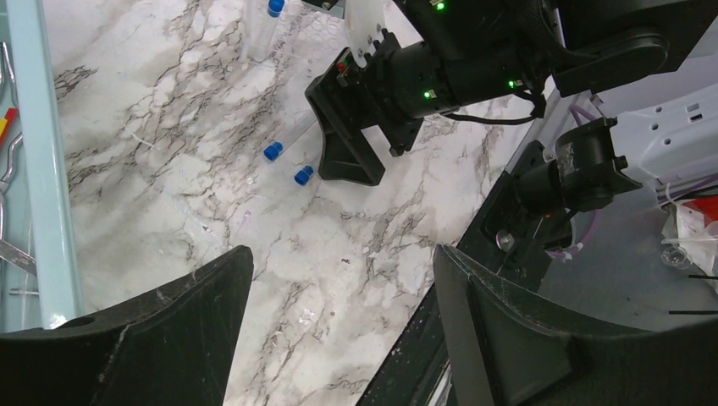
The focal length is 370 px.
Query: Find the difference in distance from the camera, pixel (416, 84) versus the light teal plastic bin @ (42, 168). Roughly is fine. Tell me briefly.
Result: by 11 centimetres
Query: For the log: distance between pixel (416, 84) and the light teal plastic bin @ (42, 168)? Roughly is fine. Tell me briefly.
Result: Just about 22 centimetres.
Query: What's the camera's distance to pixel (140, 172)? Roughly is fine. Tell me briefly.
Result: 31 centimetres, roughly.
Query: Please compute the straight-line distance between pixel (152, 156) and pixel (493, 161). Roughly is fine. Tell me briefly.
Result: About 41 centimetres.
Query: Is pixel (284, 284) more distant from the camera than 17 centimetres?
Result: Yes.
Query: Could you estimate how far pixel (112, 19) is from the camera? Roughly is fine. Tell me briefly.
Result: About 34 centimetres from the camera.
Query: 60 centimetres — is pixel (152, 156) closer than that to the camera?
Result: Yes.
